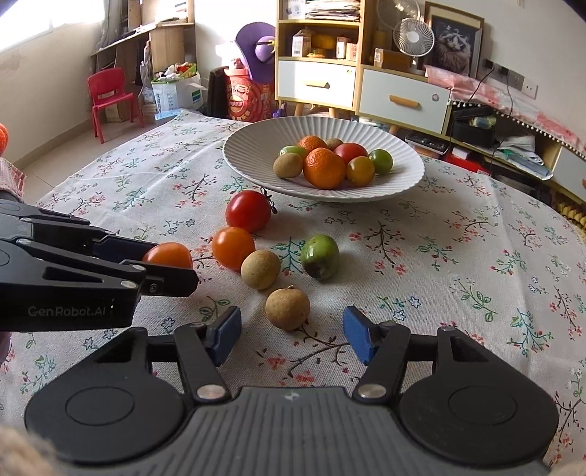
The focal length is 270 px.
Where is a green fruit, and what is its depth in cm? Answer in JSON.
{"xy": [320, 253], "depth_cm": 17.5}
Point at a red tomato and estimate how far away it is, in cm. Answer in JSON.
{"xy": [233, 243], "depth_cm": 18.2}
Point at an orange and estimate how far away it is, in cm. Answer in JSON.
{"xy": [324, 169], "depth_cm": 23.8}
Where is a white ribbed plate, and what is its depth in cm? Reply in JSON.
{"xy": [251, 151], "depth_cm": 27.5}
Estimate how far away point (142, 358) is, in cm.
6.3
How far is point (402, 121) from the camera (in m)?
0.945
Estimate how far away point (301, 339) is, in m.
0.152
